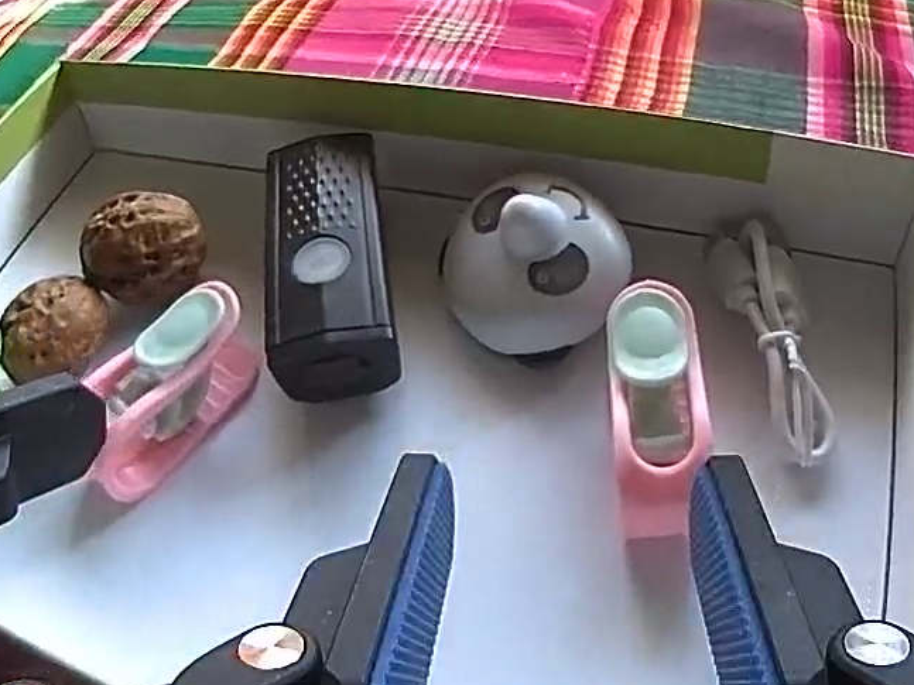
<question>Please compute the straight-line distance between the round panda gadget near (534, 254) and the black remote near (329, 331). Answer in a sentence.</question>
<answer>Measured in 3D, the distance from the round panda gadget near (534, 254) to the black remote near (329, 331) is 4.5 cm.</answer>
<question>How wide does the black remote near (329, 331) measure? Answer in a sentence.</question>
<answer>The physical width of the black remote near (329, 331) comes out to 2.6 cm.</answer>
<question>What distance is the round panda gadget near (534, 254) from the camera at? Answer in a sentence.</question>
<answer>The round panda gadget near (534, 254) is at a depth of 18.3 cm.</answer>
